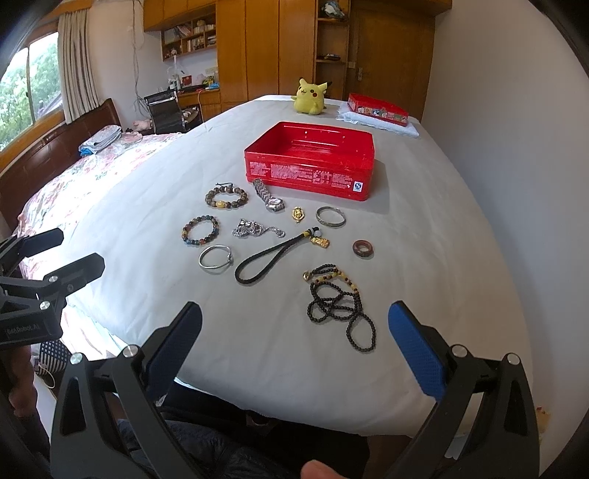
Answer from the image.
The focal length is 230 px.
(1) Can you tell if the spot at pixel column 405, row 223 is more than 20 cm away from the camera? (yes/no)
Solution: Yes.
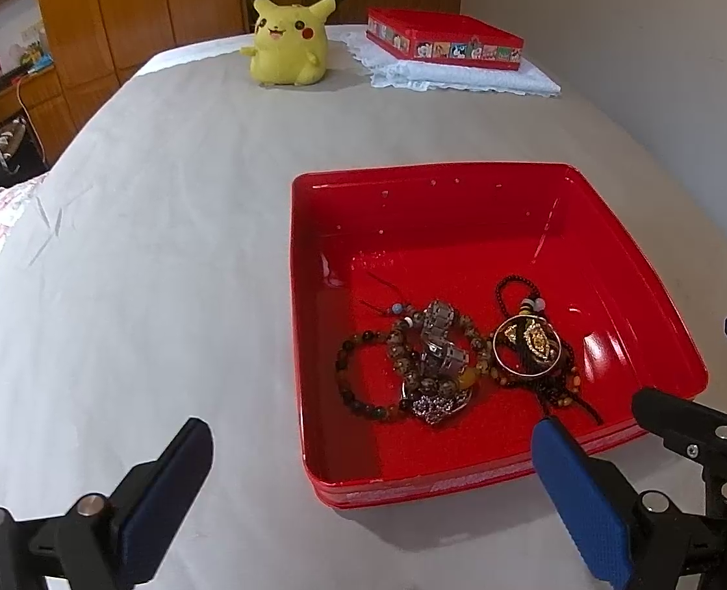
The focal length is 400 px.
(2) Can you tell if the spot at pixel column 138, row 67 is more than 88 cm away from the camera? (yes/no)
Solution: Yes.
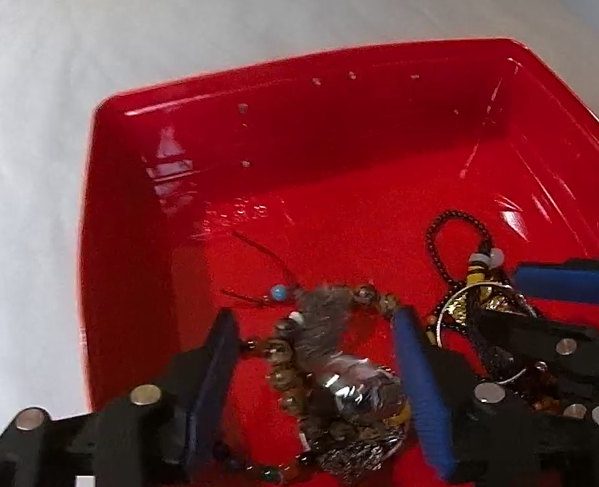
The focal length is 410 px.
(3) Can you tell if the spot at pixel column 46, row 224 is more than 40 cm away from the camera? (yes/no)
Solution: No.
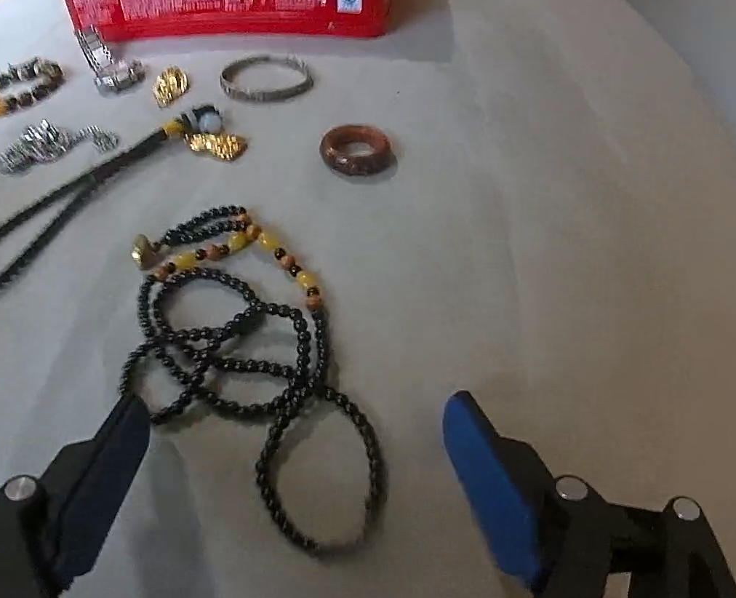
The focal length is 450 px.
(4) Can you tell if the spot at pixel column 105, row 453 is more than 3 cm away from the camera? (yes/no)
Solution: Yes.
